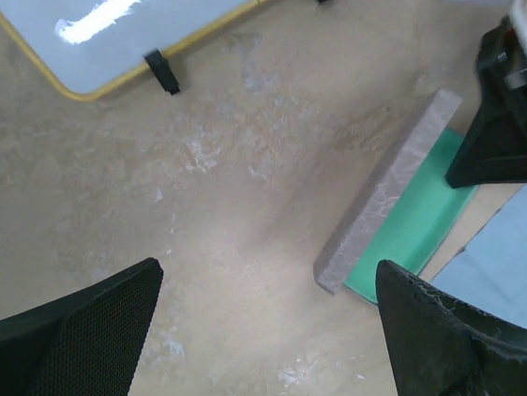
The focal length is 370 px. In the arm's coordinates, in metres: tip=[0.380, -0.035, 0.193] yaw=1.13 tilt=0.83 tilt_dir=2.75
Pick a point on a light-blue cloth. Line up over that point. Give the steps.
Light-blue cloth: at (519, 270)
Spot straight below the gripper: (287, 234)
Error right in the picture ≈ 0.210 m
Error up in the picture ≈ -0.032 m
Picture right, in the arm's axes = (cos(yaw), sin(yaw)) = (cos(1.13), sin(1.13)) = (0.427, 0.904)
Picture up, in the arm's axes = (-sin(yaw), cos(yaw)) = (-0.904, 0.427)
Move = error right × picture right + error up × picture up = 0.210 × (0.427, 0.904) + (-0.032) × (-0.904, 0.427) = (0.119, 0.176) m
Goal = tip + move = (0.380, -0.035) + (0.119, 0.176) = (0.499, 0.141) m
Distance to move = √(0.119² + 0.176²) = 0.212 m
Lined up before the move (within 0.02 m)? 0.212 ≥ 0.02, so no
